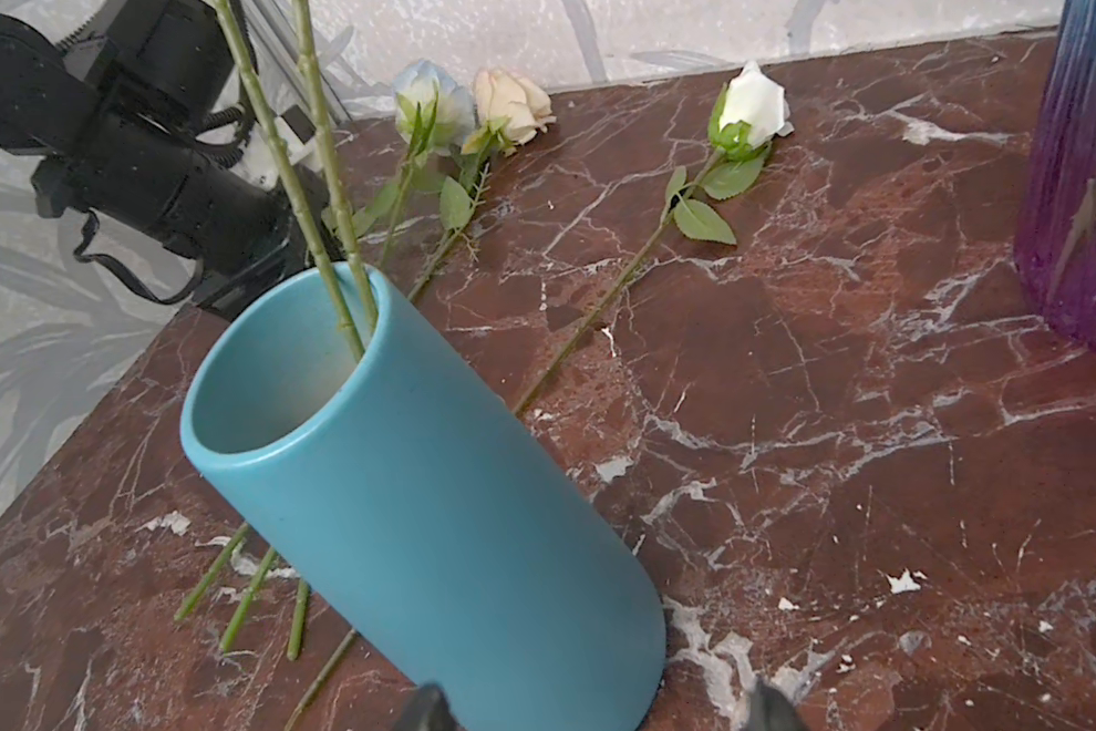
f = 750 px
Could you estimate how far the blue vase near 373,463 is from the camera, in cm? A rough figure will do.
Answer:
20
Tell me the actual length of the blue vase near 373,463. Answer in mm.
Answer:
220
